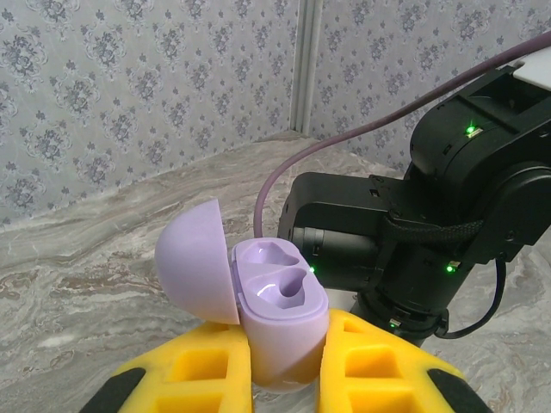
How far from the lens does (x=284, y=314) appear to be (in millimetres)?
72

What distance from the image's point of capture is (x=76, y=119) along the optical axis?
1.761 feet

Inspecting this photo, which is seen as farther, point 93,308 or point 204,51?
point 204,51

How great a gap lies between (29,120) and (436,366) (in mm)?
604

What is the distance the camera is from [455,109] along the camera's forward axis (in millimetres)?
194

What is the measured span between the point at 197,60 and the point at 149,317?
1.625 ft

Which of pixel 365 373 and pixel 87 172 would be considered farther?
pixel 87 172

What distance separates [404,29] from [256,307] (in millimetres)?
779

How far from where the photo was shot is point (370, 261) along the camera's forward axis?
19.7 cm

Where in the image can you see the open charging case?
[277,297]

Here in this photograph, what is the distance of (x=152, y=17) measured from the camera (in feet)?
1.846

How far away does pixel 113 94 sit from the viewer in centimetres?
56.4

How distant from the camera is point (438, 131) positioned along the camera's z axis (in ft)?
0.630

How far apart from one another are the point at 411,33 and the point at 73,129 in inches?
26.10

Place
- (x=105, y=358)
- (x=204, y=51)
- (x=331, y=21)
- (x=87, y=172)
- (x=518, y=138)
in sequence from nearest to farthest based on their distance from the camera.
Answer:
1. (x=518, y=138)
2. (x=105, y=358)
3. (x=87, y=172)
4. (x=204, y=51)
5. (x=331, y=21)

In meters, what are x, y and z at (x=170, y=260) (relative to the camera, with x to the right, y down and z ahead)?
(-0.023, 0.011, 0.072)

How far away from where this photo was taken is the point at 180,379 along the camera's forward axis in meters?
0.066

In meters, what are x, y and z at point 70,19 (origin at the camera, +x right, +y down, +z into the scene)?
(-0.301, -0.269, 0.479)
